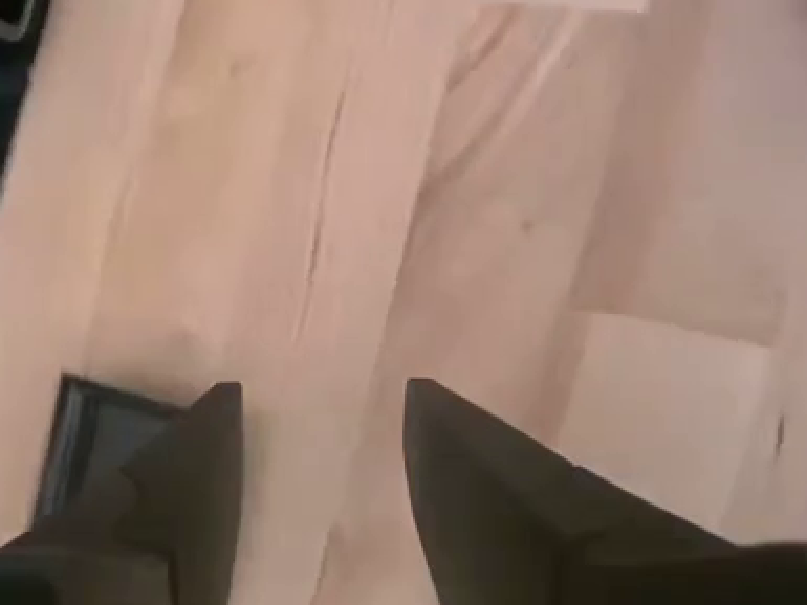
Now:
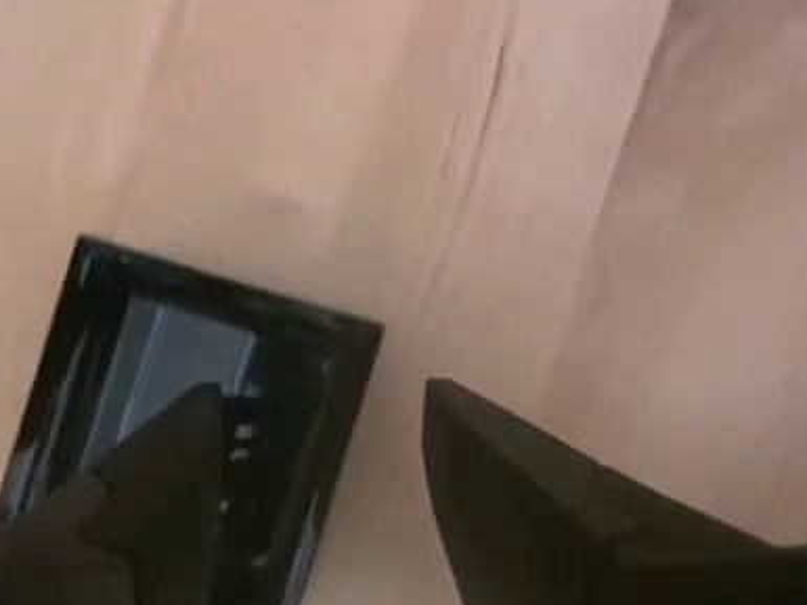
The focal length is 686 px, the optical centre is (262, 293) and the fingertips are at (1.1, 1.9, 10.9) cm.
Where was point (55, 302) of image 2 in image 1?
[51, 422]
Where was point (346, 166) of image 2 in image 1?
[228, 309]
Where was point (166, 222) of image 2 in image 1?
[120, 354]
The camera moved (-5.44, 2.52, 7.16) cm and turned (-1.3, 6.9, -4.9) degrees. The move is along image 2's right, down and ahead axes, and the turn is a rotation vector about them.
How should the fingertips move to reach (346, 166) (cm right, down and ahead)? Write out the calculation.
In image 1: (228, 309)
Lens distortion: small
Without the rotation = (228, 309) rotated by (1.3, -6.9, 4.9) degrees = (144, 287)
Shift in x = 144 - 346 = -202 px
Pixels from centre = 144 - 262 = -118 px
Depth = (focal length * move right - pixels from centre * move ahead) / shift = (686 * (-5.44) - (-118) * 7.16) / (-202) = (-3731.84 - (-844.88)) / (-202) = -2886.96 / (-202) = 14.3 cm
Right of the camera = (x - centre x) * depth / focal length = (346 - 262) * 14.3 / 686 = 1.8 cm
Down from the camera = (y - centre y) * depth / focal length = (166 - 293) * 14.3 / 686 = -2.6 cm
Offset = (right, down, depth) - fingertips = (1.8, -2.6, 14.3) - (1.1, 1.9, 10.9) = (0.7, -4.5, 3.4) cm
Between the fingers? no
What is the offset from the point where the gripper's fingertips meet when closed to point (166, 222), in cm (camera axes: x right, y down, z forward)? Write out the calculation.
In image 1: (120, 354)
Lens distortion: small
Without the rotation = (120, 354) rotated by (1.3, -6.9, 4.9) degrees = (27, 324)
Shift in x = 27 - 166 = -139 px
Pixels from centre = 27 - 262 = -235 px
Depth = (focal length * move right - pixels from centre * move ahead) / shift = (686 * (-5.44) - (-235) * 7.16) / (-139) = (-3731.84 - (-1682.6)) / (-139) = -2049.24 / (-139) = 14.7 cm
Right of the camera = (x - centre x) * depth / focal length = (166 - 262) * 14.7 / 686 = -2.1 cm
Down from the camera = (y - centre y) * depth / focal length = (222 - 293) * 14.7 / 686 = -1.5 cm
Offset = (right, down, depth) - fingertips = (-2.1, -1.5, 14.7) - (1.1, 1.9, 10.9) = (-3.2, -3.4, 3.8) cm
Between the fingers? no
